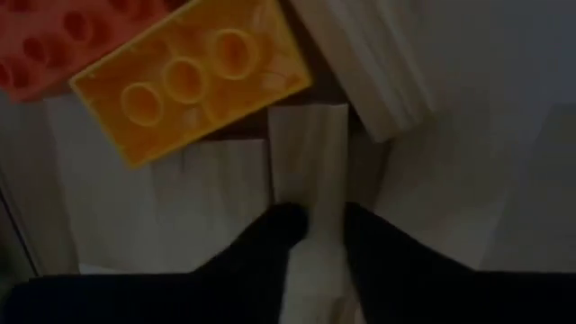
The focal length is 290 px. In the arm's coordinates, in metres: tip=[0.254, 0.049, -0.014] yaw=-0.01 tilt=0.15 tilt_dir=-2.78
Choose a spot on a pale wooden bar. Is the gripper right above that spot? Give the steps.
Pale wooden bar: at (310, 171)
Going straight down, the gripper lands at: (317, 213)
Gap right in the picture ≈ -0.003 m
Gap up in the picture ≈ 0.018 m
Picture right, in the arm's axes = (cos(yaw), sin(yaw)) = (cos(-0.01), sin(-0.01)) = (1.000, -0.010)
Picture up, in the arm's axes = (-sin(yaw), cos(yaw)) = (0.010, 1.000)
Move = gap right * picture right + gap up * picture up = -0.003 * (1.000, -0.010) + 0.018 * (0.010, 1.000) = (-0.003, 0.018) m
New position = tip + move = (0.254, 0.049) + (-0.003, 0.018) = (0.251, 0.067) m
Distance to move = sqrt((-0.003)^2 + 0.018^2) = 0.018 m
Lined up (within 0.02 m)? 0.018 < 0.02, so yes
